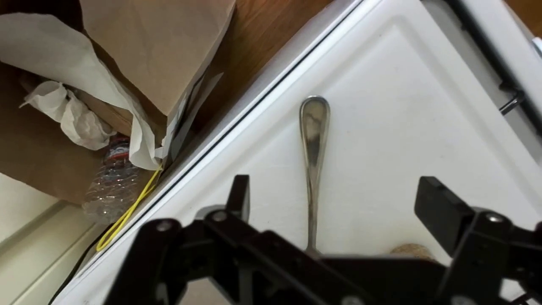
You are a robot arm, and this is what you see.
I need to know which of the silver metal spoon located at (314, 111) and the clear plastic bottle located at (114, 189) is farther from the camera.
the clear plastic bottle

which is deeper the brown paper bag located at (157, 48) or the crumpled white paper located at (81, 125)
the crumpled white paper

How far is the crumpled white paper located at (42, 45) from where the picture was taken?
about 0.389 metres

